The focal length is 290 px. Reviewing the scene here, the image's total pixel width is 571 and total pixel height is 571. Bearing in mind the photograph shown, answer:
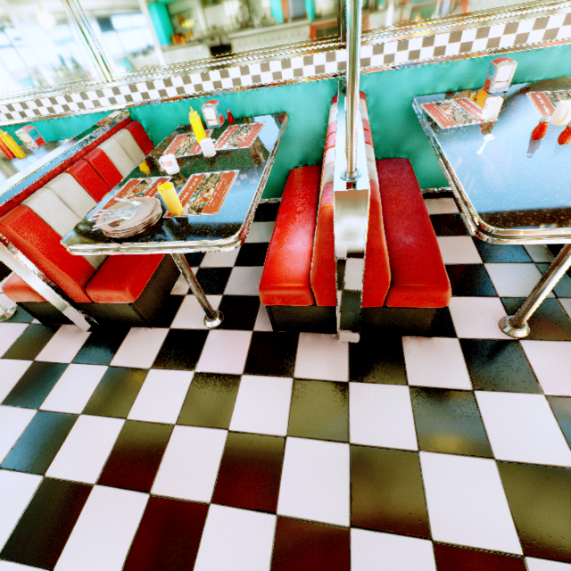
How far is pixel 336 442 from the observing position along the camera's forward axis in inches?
58.6

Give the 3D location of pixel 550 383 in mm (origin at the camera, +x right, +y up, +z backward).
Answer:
(1418, -524, -1530)

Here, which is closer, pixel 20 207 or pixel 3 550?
pixel 3 550

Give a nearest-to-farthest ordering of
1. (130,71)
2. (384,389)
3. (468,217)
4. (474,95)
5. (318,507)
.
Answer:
(468,217) → (318,507) → (384,389) → (474,95) → (130,71)

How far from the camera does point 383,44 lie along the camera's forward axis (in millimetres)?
2012

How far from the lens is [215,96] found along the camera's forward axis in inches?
94.7

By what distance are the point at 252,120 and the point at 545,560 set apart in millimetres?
3040

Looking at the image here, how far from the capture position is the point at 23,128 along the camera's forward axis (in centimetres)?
267

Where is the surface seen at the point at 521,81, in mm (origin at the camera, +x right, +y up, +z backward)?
(1706, 1474, -2064)

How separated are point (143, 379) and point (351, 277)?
5.03ft

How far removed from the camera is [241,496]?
1395 millimetres

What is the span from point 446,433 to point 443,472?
0.60 ft

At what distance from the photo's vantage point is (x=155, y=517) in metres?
1.39

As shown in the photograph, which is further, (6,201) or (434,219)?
(434,219)

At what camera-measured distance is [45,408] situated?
6.18 feet

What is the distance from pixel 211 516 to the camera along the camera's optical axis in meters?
1.36

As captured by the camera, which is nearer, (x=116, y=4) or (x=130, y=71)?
(x=116, y=4)

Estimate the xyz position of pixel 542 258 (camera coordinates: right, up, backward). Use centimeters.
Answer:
(189, 20, -211)

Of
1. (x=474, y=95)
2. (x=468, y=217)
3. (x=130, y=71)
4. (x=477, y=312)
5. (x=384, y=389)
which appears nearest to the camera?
(x=468, y=217)

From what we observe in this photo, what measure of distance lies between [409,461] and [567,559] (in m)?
0.60

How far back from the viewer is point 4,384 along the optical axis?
2.06 m

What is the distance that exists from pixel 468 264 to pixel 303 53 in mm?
1996

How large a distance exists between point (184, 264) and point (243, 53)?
173 cm
